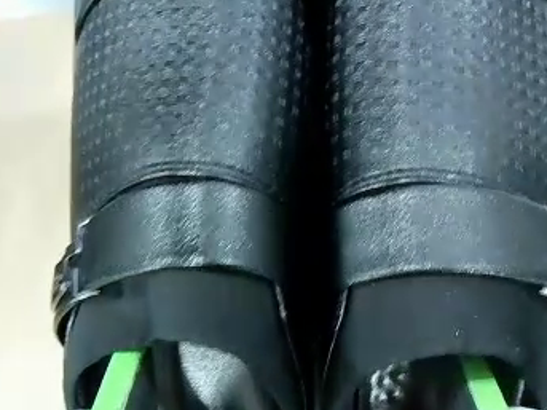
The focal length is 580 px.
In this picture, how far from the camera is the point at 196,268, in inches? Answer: I'd say 4.4 inches.
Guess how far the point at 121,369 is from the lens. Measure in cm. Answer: Looks like 11.0 centimetres.
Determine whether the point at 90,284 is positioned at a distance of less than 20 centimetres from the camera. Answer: yep
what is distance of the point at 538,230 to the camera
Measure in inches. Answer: 4.2 inches, roughly.
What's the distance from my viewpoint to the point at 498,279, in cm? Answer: It's roughly 10.3 centimetres from the lens.
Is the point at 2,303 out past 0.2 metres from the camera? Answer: yep
